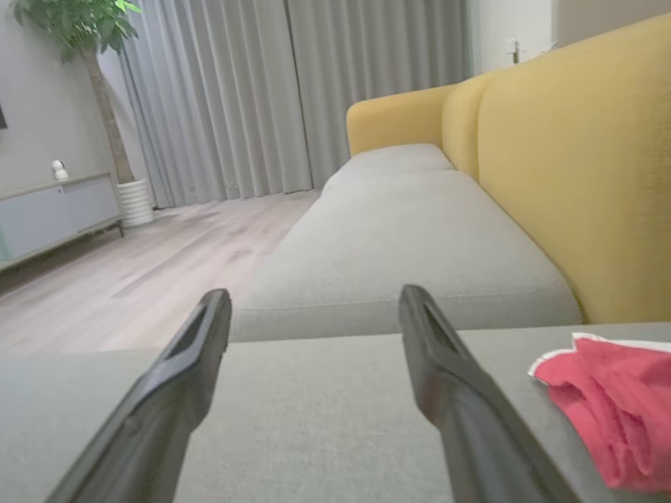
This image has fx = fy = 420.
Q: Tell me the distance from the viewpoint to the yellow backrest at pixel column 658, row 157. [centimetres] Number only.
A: 49.7
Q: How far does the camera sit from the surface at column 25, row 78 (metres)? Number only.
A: 2.814
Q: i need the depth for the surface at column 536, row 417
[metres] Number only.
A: 0.312
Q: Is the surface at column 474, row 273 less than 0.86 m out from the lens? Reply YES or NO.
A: YES.
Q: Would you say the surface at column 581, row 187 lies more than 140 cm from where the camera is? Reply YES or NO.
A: NO.
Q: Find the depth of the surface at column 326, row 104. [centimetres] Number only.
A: 384.6
